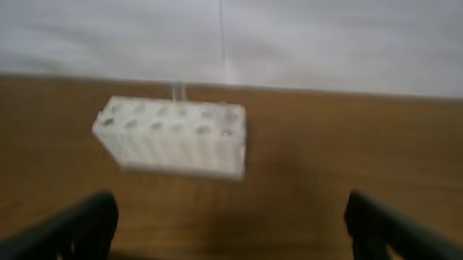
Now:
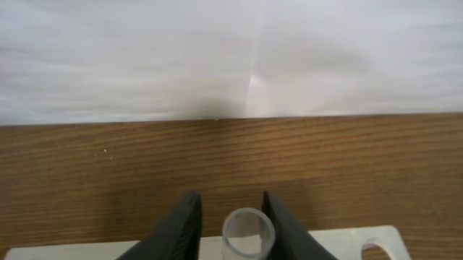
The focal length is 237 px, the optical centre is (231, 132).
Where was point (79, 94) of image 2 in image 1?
[134, 62]
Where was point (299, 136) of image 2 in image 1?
[254, 98]
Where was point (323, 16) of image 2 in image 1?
[256, 25]
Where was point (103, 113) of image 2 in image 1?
[145, 75]
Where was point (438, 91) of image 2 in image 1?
[348, 76]
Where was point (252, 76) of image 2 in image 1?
[226, 59]
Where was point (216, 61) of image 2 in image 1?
[203, 47]
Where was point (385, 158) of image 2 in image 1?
[304, 114]
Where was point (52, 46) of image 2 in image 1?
[124, 35]
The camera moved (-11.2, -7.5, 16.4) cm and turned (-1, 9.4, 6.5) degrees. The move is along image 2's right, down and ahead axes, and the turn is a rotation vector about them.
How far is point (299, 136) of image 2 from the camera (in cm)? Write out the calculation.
In image 1: (254, 98)
Lens distortion: small
With the camera's turn undone = (254, 98) rotated by (1, -9.4, -6.5) degrees = (211, 94)
Shift in x = 211 − 299 = -88 px
Pixels from centre = 211 − 231 = -20 px
Depth = (focal length × move right − pixels from centre × move ahead) / shift = (237 × (-11.2) − (-20) × 16.4) / (-88) = (-2654.4 − (-328)) / (-88) = -2326.4 / (-88) = 26.4 cm
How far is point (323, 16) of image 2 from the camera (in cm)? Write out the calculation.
In image 1: (256, 25)
Lens distortion: small
With the camera's turn undone = (256, 25) rotated by (1, -9.4, -6.5) degrees = (205, 20)
Shift in x = 205 − 323 = -118 px
Pixels from centre = 205 − 231 = -26 px
Depth = (focal length × move right − pixels from centre × move ahead) / shift = (237 × (-11.2) − (-26) × 16.4) / (-118) = (-2654.4 − (-426.4)) / (-118) = -2228 / (-118) = 18.9 cm
